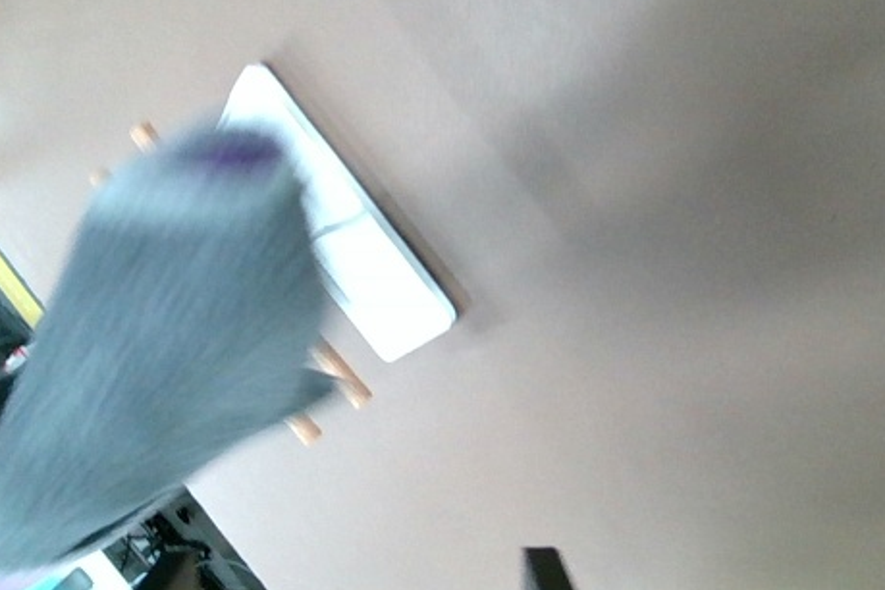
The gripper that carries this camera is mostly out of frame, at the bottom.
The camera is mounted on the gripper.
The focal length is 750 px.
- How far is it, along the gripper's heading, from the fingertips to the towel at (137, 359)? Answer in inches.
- Still 0.9 inches.
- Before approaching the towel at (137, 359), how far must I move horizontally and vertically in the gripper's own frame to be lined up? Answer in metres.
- Move 0.055 metres to the left and 0.044 metres up.
